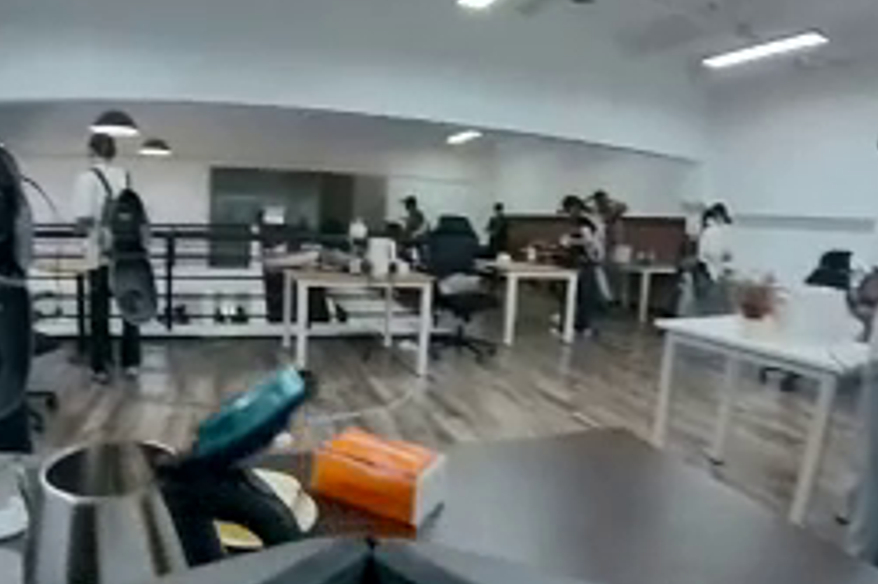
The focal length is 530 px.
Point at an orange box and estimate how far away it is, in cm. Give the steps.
Pixel: (383, 477)
Edges: (315, 455), (442, 496)
Apparent size = √((442 − 315)² + (496 − 455)²) = 133 px
True size ≈ 14.9 cm
Depth = focal length × true size ÷ apparent size = 530 × 14.9 ÷ 133 = 59.4 cm
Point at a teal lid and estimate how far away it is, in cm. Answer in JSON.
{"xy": [243, 428], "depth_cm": 26.6}
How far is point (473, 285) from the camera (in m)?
4.366
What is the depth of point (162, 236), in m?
4.319
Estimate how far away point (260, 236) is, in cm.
457.1
